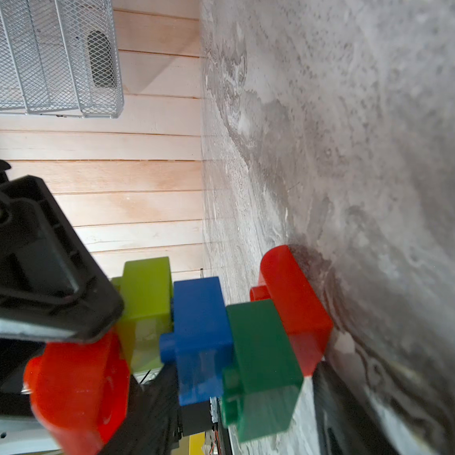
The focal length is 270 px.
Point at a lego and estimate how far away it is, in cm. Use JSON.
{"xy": [264, 375], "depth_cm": 8.1}
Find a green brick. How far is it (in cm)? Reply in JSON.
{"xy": [145, 285], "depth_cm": 11.0}
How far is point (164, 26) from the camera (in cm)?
45.3
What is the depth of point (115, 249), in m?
0.62
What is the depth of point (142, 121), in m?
0.51
